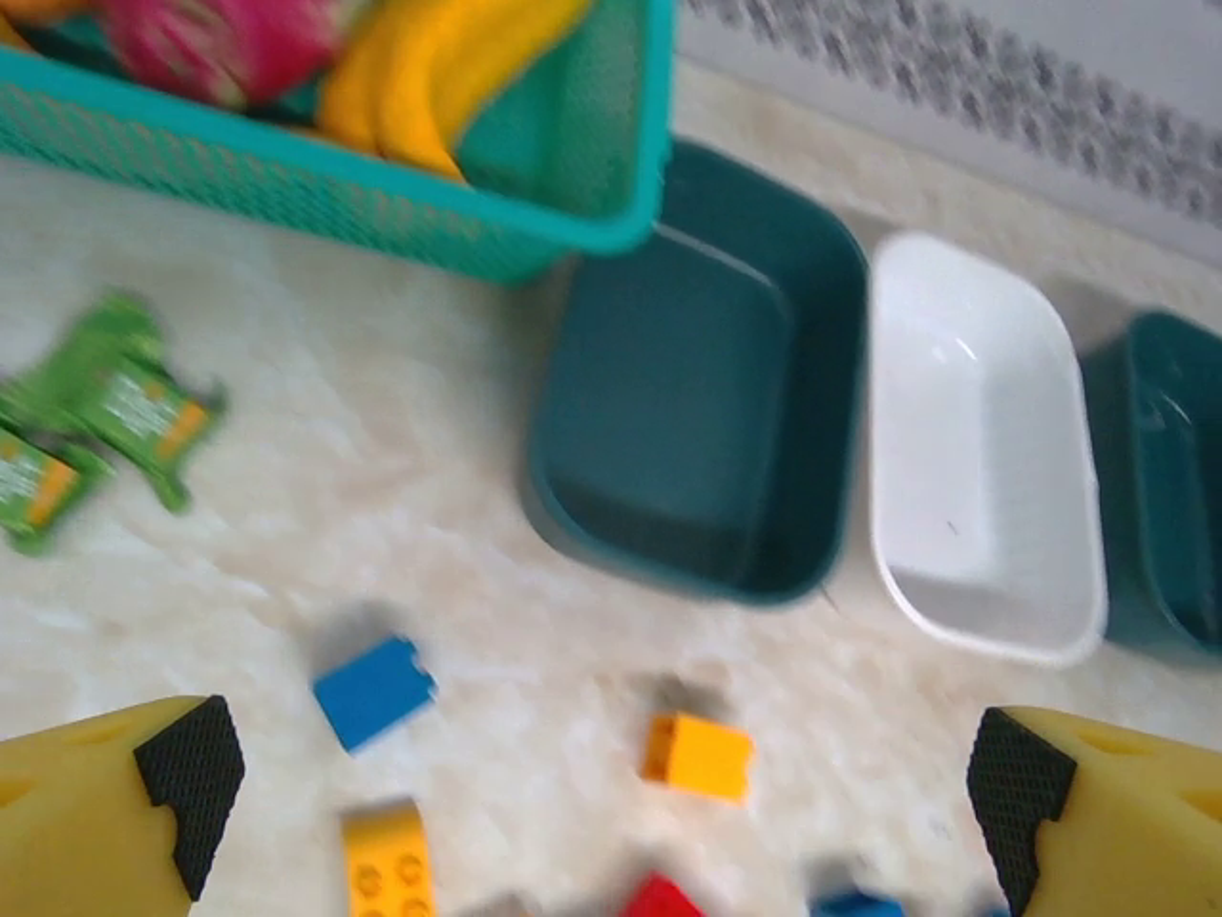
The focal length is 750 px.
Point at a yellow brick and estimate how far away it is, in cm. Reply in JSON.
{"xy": [697, 755], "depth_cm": 34.4}
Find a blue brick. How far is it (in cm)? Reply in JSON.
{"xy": [379, 688], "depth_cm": 30.6}
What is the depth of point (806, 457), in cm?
41.6
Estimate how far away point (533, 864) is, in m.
0.334
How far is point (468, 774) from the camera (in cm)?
33.6
